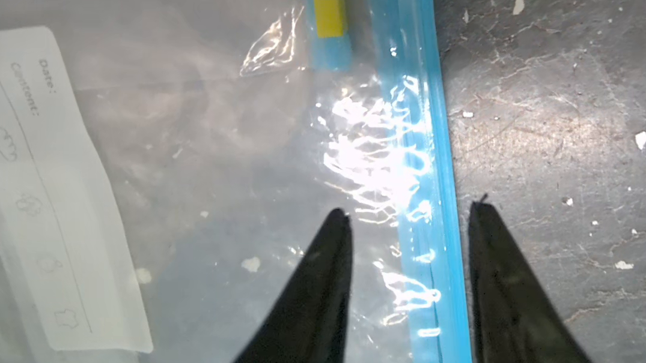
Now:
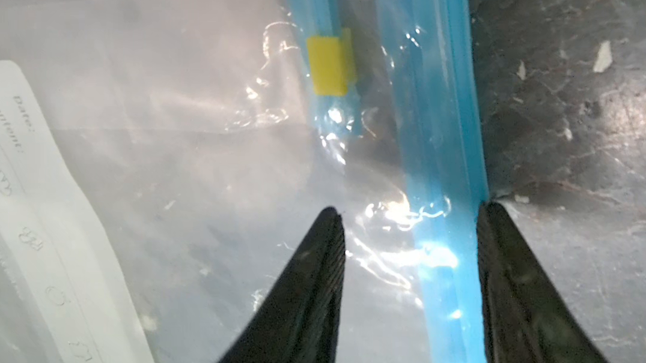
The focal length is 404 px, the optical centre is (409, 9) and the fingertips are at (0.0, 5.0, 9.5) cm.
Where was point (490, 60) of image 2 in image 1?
[444, 10]
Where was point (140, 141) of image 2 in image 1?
[157, 94]
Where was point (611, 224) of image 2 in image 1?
[529, 127]
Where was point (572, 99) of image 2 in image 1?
[500, 35]
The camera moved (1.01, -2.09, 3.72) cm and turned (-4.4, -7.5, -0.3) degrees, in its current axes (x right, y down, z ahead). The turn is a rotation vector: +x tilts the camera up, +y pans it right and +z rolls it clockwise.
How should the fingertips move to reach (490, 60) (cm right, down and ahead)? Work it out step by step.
In image 1: (444, 10)
Lens distortion: small
Without the rotation = (444, 10) rotated by (4.4, 7.5, 0.3) degrees = (498, -21)
Disparity in y = -21 - 60 = -81 px
Pixels from centre = -21 - 9 = -30 px
Depth = (focal length · move down - pixels from centre · move ahead) / disparity = (404 · (-2.09) - (-30) · 3.72) / (-81) = (-844.36 - (-111.6)) / (-81) = -732.76 / (-81) = 9.0 cm
Right of the camera = (x - centre x) · depth / focal length = (490 - 409) · 9.0 / 404 = 1.8 cm
Down from the camera = (y - centre y) · depth / focal length = (60 - 9) · 9.0 / 404 = 1.1 cm
Offset = (right, down, depth) - fingertips = (1.8, 1.1, 9.0) - (0.0, 5.0, 9.5) = (1.8, -3.9, -0.5) cm
Between the fingers? no
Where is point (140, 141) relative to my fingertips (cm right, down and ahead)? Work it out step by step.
In image 1: (157, 94)
Lens distortion: small
Without the rotation = (157, 94) rotated by (4.4, 7.5, 0.3) degrees = (227, 56)
Disparity in x = 227 - 140 = 87 px
Pixels from centre = 227 - 409 = -182 px
Depth = (focal length · move right - pixels from centre · move ahead) / disparity = (404 · 1.01 - (-182) · 3.72) / 87 = (408.04 - (-677.04)) / 87 = 1085.08 / 87 = 12.5 cm
Right of the camera ≈ -8.4 cm
Down from the camera ≈ 3.8 cm
Offset = (right, down, depth) - fingertips = (-8.4, 3.8, 12.5) - (0.0, 5.0, 9.5) = (-8.4, -1.2, 3.0) cm
Between the fingers? no
